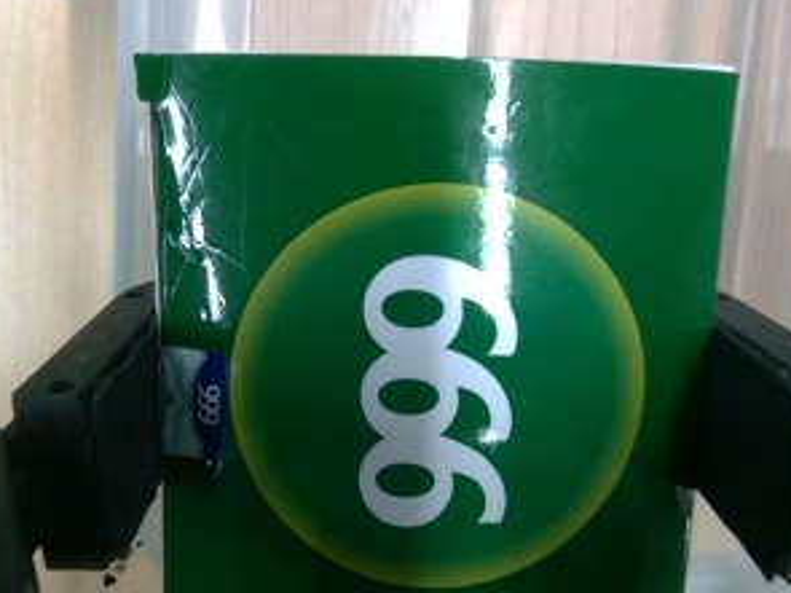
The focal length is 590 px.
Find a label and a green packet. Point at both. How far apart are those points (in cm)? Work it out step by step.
Label: pixel (438, 387), depth ≈ 7.6 cm
Green packet: pixel (438, 218), depth ≈ 7.3 cm
Gap across the image ≈ 2.2 cm
Depth gap = 7.6 - 7.3 = 0.3 cm
Total distance = sqrt(gap across the image^2 + depth gap^2) = sqrt(2.2^2 + 0.3^2) = 2.2 cm
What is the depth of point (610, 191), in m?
0.07
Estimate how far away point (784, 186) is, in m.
0.21
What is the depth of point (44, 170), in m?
0.19
